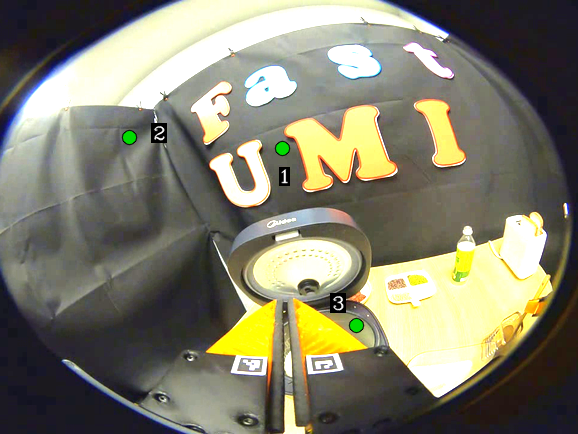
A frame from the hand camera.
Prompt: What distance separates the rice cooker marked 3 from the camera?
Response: about 28.2 centimetres

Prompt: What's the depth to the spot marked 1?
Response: about 71.5 centimetres

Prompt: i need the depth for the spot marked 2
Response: about 67.4 centimetres

